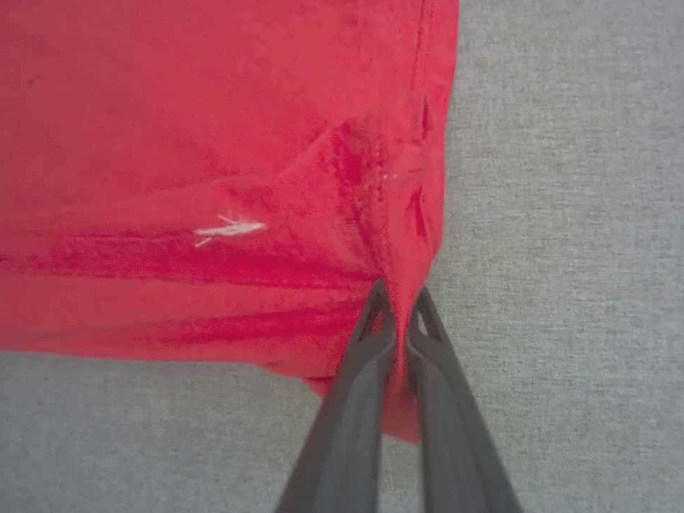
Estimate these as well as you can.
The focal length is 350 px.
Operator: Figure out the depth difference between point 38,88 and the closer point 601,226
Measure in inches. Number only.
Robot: 2.0
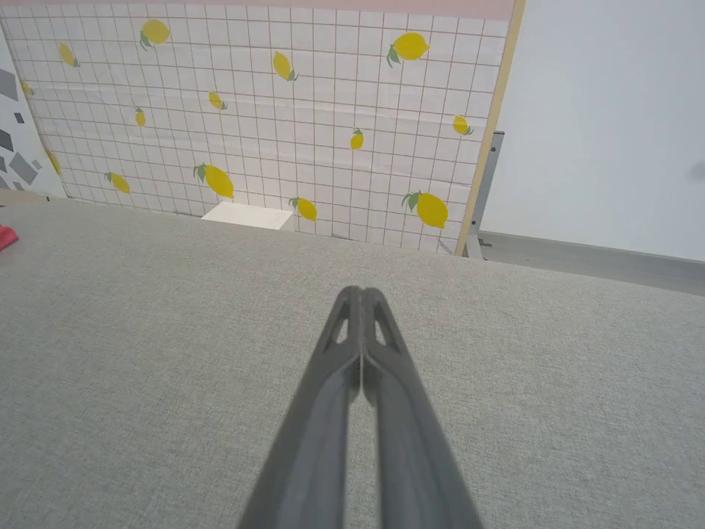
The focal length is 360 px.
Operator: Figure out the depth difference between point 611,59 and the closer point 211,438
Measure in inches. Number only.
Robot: 20.3
